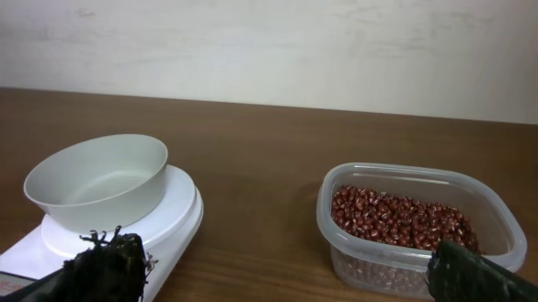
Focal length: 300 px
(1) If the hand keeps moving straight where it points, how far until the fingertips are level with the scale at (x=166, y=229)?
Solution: 14.7 cm.
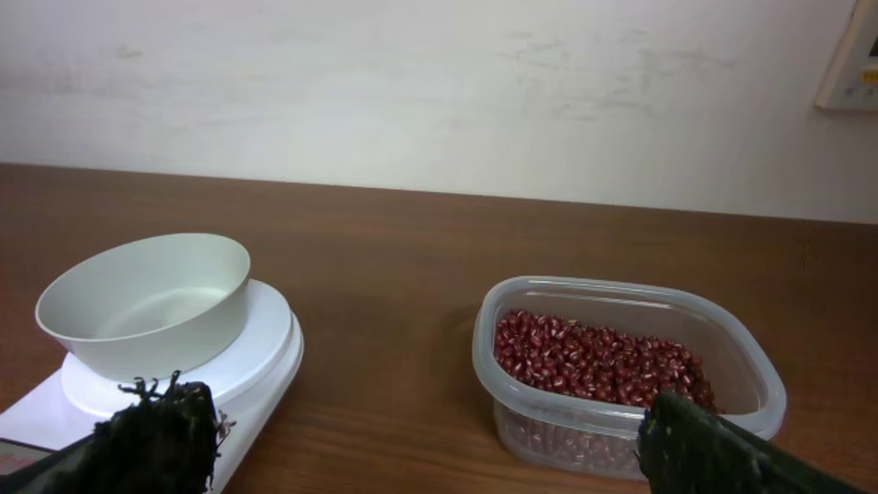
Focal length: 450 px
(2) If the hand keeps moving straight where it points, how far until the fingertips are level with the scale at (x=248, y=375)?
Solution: 14.7 cm.
